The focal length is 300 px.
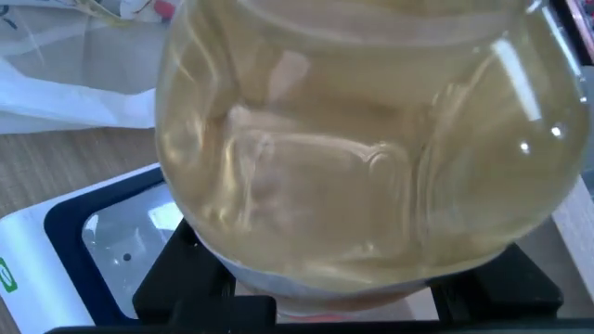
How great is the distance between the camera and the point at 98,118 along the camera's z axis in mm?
184

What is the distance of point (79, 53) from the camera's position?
0.813 ft

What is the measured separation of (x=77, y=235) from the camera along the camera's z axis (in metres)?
0.172

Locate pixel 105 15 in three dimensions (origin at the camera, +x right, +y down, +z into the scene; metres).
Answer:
(-0.170, -0.135, 0.268)

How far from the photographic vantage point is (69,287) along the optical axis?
16.4 cm

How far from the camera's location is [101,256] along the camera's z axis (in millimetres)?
175

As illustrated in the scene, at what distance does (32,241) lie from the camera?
6.26 inches

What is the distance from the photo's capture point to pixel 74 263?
0.168 metres

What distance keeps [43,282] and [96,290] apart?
25 mm

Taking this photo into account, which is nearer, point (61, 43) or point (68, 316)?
point (68, 316)

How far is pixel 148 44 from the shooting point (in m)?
0.284

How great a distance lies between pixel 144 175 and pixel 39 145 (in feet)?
0.252

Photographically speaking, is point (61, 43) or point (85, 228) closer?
point (85, 228)

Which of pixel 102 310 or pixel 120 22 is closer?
pixel 102 310

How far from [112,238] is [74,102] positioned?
8.1 cm

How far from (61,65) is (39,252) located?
0.506 feet

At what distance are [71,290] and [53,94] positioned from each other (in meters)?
0.108

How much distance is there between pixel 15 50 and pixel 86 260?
6.61 inches

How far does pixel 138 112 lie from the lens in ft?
0.656

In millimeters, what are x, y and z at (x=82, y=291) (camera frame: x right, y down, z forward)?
(-118, 70, 167)

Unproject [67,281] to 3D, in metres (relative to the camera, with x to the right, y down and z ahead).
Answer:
(-0.125, 0.063, 0.164)
